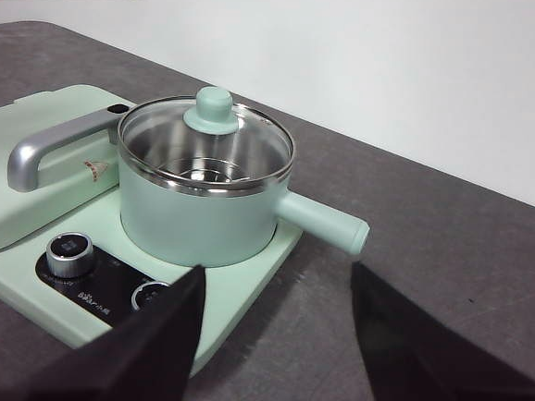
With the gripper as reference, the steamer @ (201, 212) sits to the left.
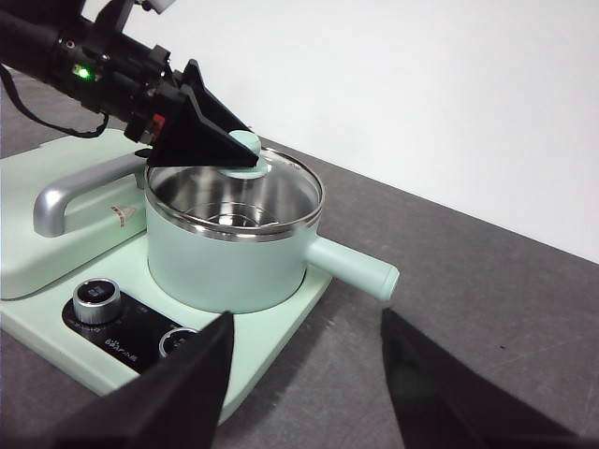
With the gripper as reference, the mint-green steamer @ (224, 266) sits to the left.
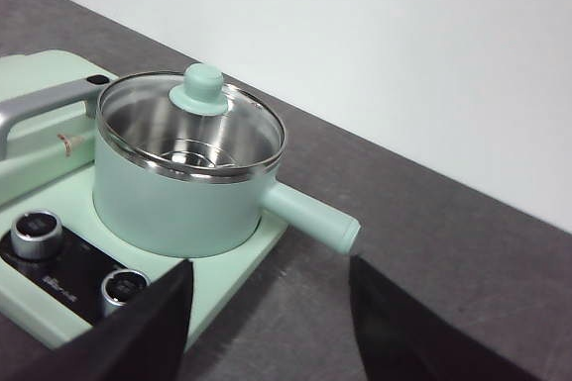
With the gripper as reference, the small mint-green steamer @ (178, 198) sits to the left.
